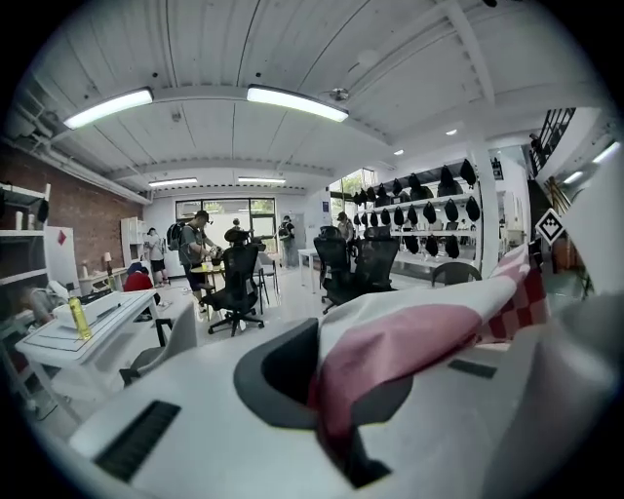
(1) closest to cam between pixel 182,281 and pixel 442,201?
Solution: Pixel 442,201
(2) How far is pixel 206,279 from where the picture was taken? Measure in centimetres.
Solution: Approximately 170 cm
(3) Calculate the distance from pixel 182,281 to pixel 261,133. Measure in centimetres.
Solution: Approximately 453 cm
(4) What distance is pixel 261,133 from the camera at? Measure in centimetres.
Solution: Approximately 208 cm
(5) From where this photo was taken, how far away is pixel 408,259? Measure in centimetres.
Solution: Approximately 195 cm
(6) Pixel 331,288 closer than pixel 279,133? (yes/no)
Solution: Yes
